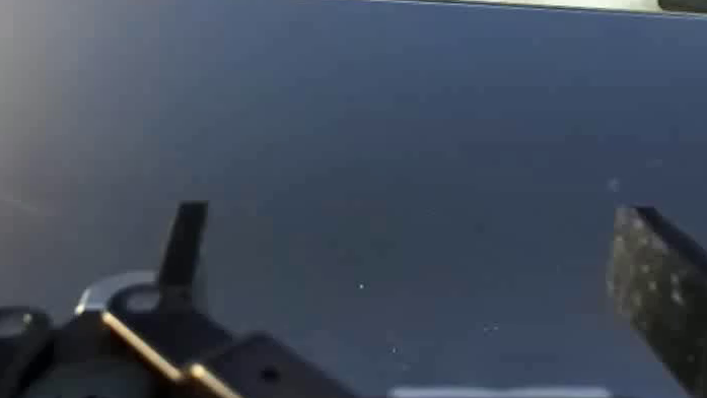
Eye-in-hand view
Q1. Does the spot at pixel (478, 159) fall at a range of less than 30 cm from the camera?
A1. no

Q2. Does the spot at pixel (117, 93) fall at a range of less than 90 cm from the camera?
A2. yes

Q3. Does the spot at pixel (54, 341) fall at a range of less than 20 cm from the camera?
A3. yes

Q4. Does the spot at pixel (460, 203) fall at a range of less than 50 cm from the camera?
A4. yes

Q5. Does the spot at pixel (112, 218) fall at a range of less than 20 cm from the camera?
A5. no

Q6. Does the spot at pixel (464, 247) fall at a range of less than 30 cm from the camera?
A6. no

